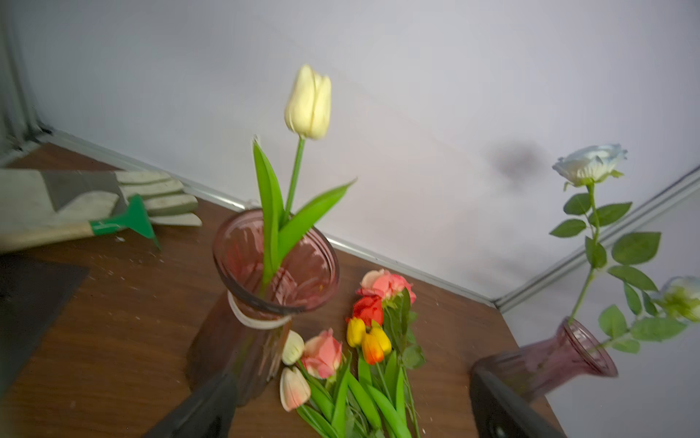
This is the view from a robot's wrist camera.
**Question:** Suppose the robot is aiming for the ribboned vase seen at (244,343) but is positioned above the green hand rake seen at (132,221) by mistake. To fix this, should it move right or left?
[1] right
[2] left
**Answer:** [1]

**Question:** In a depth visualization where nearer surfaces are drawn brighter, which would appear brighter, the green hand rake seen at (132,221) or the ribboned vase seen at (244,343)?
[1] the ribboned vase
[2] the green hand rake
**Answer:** [1]

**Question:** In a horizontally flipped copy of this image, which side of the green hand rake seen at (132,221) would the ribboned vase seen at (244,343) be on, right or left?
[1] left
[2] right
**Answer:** [1]

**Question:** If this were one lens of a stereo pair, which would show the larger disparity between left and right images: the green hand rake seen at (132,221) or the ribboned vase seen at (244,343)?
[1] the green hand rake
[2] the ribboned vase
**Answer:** [2]

